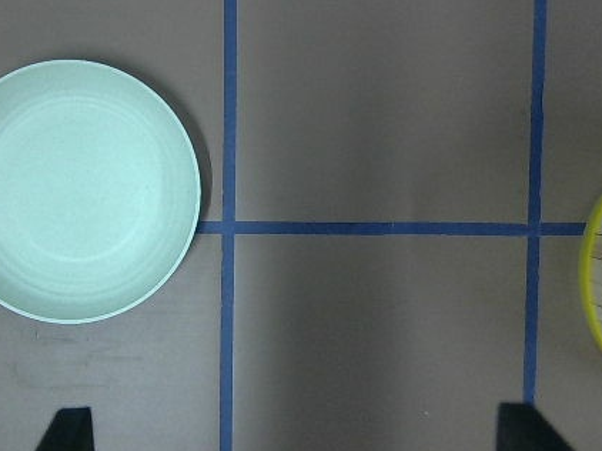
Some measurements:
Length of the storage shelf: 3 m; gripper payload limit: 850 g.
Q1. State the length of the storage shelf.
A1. The storage shelf is 3 m long.

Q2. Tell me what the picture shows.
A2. A pale green round plate sits at the left of a grey surface marked with blue lines, with part of a curved yellow-rimmed object at the right edge and dark gripper tips in the bottom corners.

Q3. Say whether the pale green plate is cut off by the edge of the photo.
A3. Yes, by the left edge.

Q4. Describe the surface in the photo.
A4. It is a flat grey surface divided by straight blue lines.

Q5. Are my fingertips within 160 millimeters of the pale green plate seen at <70, 191>? (Y/N)
A5. N.

